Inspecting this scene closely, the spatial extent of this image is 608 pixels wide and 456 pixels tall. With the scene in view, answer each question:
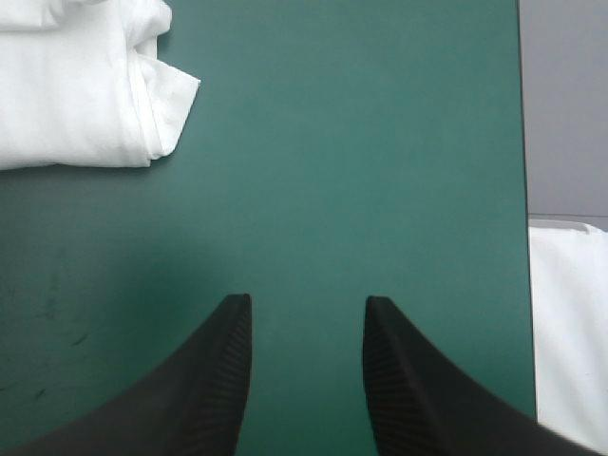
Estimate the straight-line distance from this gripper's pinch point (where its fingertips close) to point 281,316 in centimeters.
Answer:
18.6

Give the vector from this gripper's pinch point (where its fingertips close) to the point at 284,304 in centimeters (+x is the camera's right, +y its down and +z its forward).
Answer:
(-1.3, 3.2, 18.2)

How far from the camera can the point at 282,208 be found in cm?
31.1

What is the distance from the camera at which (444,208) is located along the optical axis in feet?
1.15

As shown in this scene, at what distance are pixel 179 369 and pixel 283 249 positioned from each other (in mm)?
226

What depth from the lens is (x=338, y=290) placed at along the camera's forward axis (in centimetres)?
31.7

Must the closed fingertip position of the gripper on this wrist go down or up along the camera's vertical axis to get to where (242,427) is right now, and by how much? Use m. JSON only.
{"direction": "down", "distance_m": 0.103}

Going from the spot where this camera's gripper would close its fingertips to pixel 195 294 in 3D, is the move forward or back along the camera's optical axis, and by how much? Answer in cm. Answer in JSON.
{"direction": "forward", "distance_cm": 16.6}

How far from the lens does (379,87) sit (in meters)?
0.34

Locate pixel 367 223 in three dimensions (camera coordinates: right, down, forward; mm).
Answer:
(45, 12, 329)

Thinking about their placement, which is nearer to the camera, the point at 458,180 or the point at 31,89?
the point at 31,89

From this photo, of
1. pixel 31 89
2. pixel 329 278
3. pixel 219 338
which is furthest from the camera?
pixel 329 278

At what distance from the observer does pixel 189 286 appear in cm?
28.8

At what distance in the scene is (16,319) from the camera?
0.845 feet

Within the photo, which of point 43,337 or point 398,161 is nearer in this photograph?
point 43,337

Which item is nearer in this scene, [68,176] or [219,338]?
[219,338]

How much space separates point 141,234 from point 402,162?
7.35 inches

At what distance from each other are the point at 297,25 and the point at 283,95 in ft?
0.17

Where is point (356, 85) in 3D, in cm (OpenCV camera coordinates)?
(3.9, -8.7, 33.9)

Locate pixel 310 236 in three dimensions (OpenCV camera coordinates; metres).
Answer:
(0.005, 0.020, 0.315)

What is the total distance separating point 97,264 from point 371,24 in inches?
9.87

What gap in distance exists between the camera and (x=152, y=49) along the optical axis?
0.29 metres

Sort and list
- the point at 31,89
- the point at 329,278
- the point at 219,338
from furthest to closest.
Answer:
the point at 329,278
the point at 31,89
the point at 219,338

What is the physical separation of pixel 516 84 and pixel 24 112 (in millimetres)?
351

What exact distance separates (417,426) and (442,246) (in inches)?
11.21

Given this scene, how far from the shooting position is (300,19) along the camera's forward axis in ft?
1.09

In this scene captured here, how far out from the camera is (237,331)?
0.10 m
